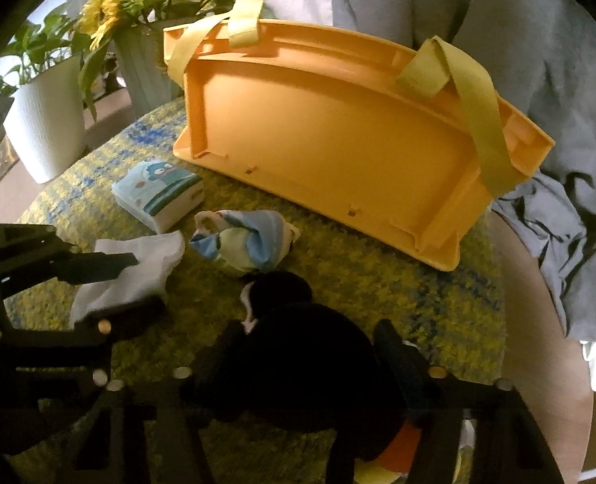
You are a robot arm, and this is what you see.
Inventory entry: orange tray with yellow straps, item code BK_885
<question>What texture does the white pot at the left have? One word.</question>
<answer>Ribbed</answer>
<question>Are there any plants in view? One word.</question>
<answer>Yes</answer>
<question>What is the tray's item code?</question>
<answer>BK_885</answer>
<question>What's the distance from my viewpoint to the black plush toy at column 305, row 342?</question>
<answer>about 9 centimetres</answer>
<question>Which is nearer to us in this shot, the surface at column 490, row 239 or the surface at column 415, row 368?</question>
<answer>the surface at column 415, row 368</answer>
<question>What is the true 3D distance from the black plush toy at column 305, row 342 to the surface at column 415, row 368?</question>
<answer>about 4 centimetres</answer>
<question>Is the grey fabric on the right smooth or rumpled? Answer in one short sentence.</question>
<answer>The grey fabric is rumpled.</answer>
